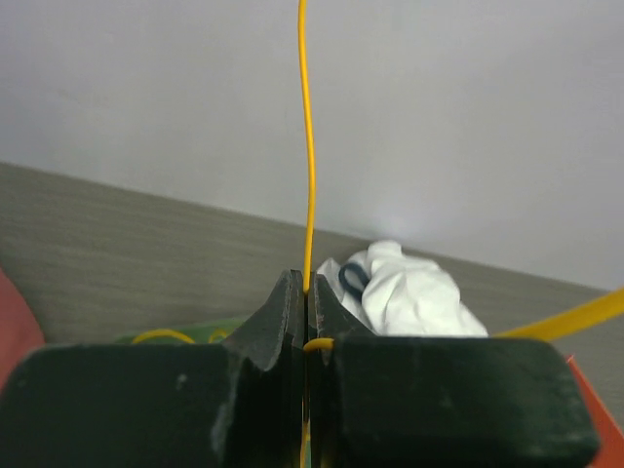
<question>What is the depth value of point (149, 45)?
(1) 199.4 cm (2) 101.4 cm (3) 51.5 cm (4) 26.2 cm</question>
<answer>(4) 26.2 cm</answer>
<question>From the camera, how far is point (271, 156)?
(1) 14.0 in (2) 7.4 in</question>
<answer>(1) 14.0 in</answer>
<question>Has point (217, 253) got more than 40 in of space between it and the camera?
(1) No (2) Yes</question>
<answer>(1) No</answer>
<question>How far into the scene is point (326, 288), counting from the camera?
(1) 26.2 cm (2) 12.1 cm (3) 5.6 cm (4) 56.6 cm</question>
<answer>(2) 12.1 cm</answer>
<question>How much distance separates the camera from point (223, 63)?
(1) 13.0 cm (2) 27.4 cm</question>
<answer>(2) 27.4 cm</answer>
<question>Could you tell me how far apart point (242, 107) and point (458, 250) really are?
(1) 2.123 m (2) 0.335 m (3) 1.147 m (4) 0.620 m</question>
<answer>(2) 0.335 m</answer>
